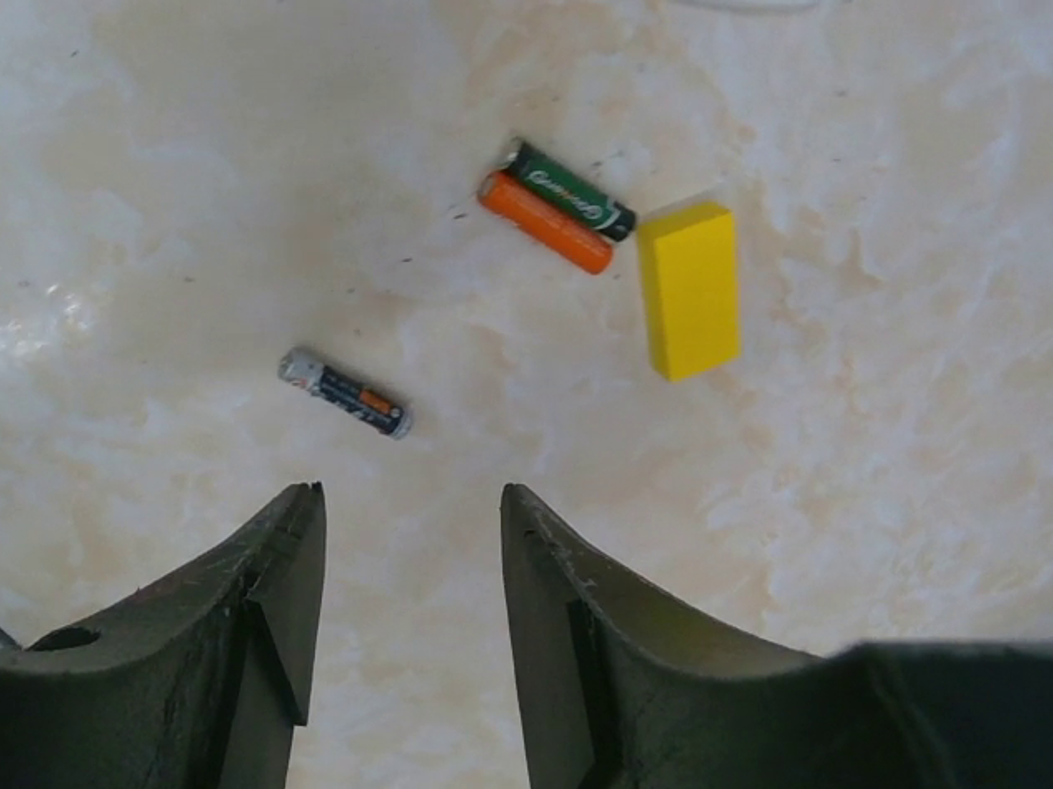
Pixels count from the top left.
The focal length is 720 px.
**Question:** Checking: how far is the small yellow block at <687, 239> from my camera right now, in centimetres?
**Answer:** 20.4

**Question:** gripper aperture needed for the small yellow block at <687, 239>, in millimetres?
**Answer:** 28

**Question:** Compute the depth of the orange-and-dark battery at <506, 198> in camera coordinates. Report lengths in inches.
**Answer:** 7.4

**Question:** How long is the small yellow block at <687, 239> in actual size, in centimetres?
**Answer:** 5.1

